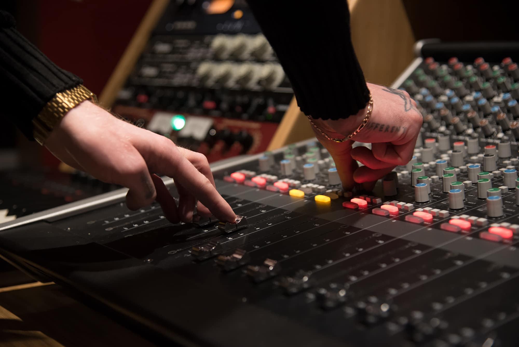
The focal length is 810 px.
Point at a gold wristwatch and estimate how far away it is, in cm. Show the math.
Location: (58, 110)
Endpoints: (32, 133), (85, 87)
Span in the image = √((85 − 32)² + (133 − 87)²) = 70 px
Actual span ≈ 6.3 cm
Depth = focal length × actual span ÷ span in the image = 810 × 6.3 ÷ 70 = 72.9 cm
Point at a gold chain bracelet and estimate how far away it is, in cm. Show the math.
Location: (354, 132)
Endpoints: (322, 135), (372, 110)
Span in the image = √((372 − 322)² + (135 − 110)²) = 56 px
Actual span ≈ 5.3 cm
Depth = focal length × actual span ÷ span in the image = 810 × 5.3 ÷ 56 = 76.7 cm
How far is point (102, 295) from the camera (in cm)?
68.7
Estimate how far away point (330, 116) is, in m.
0.75
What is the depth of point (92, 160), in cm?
71.4
